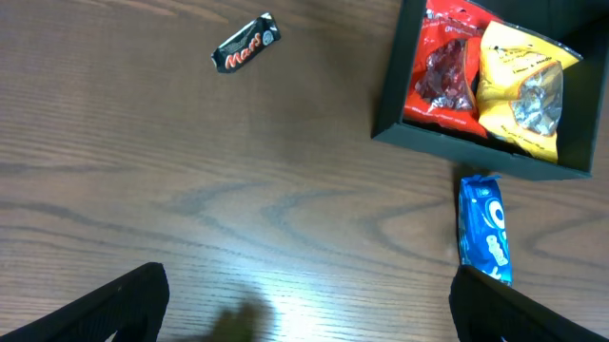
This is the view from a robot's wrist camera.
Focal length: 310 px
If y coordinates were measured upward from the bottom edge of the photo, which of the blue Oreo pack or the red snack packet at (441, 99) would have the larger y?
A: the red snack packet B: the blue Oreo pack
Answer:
A
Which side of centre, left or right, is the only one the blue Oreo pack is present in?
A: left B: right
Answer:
B
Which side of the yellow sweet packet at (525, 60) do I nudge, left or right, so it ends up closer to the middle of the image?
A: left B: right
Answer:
B
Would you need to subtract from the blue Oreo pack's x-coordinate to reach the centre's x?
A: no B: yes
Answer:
B
